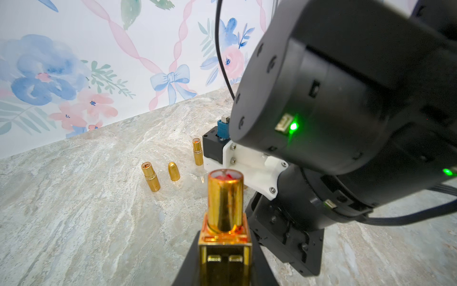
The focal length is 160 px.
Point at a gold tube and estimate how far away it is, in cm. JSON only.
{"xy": [224, 180], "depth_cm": 6.9}
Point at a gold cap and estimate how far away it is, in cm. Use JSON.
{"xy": [173, 171], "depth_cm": 31.3}
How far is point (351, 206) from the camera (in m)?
0.105
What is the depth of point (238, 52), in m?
0.674
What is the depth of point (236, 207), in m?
0.071
